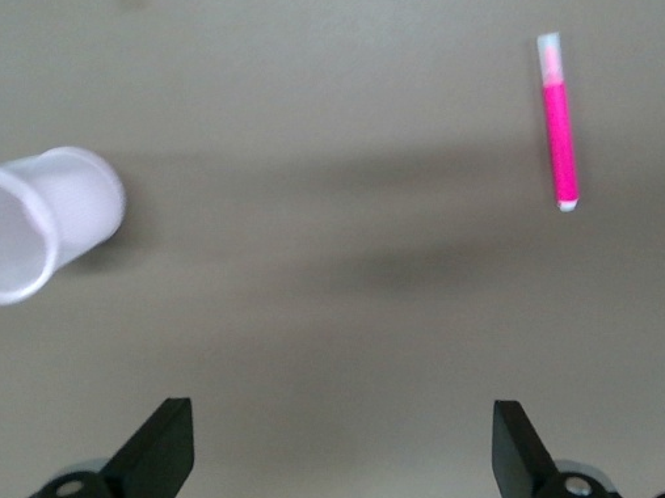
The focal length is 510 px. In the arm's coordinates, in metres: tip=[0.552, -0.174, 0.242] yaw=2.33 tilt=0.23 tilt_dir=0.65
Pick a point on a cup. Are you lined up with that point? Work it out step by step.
Cup: pixel (55, 188)
Where the gripper would land: (370, 199)
Gap right in the picture ≈ -0.212 m
Gap up in the picture ≈ 0.028 m
Picture right, in the arm's axes = (cos(yaw), sin(yaw)) = (cos(2.33), sin(2.33)) = (-0.688, 0.725)
Picture up, in the arm's axes = (-sin(yaw), cos(yaw)) = (-0.725, -0.688)
Move = gap right · picture right + gap up · picture up = -0.212 · (-0.688, 0.725) + 0.028 · (-0.725, -0.688) = (0.126, -0.173) m
Goal = tip + move = (0.552, -0.174) + (0.126, -0.173) = (0.678, -0.347) m
Length of the move = √(0.126² + (-0.173)²) = 0.214 m
Lined up (within 0.02 m)? 0.214 ≥ 0.02, so no
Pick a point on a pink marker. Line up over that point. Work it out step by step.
Pink marker: pixel (560, 135)
Where the gripper would land: (370, 199)
Gap right in the picture ≈ 0.143 m
Gap up in the picture ≈ 0.049 m
Picture right, in the arm's axes = (cos(yaw), sin(yaw)) = (cos(2.33), sin(2.33)) = (-0.688, 0.725)
Picture up, in the arm's axes = (-sin(yaw), cos(yaw)) = (-0.725, -0.688)
Move = gap right · picture right + gap up · picture up = 0.143 · (-0.688, 0.725) + 0.049 · (-0.725, -0.688) = (-0.134, 0.070) m
Goal = tip + move = (0.552, -0.174) + (-0.134, 0.070) = (0.418, -0.104) m
Length of the move = √((-0.134)² + 0.070²) = 0.151 m
Lined up before moving (within 0.02 m)? 0.151 ≥ 0.02, so no
